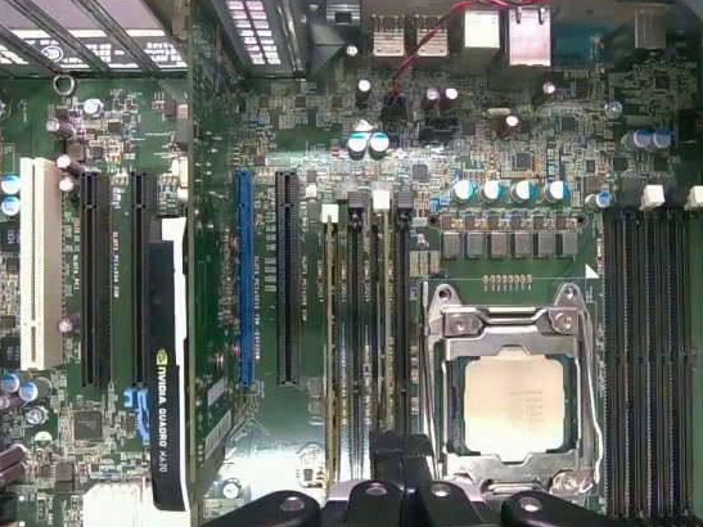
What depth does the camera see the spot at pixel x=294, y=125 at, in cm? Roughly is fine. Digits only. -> 22
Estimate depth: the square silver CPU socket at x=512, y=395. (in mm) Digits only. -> 214
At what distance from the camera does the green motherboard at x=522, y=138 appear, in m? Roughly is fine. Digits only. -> 0.22
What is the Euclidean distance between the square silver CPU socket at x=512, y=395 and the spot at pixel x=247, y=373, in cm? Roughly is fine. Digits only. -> 11
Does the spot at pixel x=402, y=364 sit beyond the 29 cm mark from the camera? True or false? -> False
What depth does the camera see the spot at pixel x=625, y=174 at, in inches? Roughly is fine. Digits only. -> 9
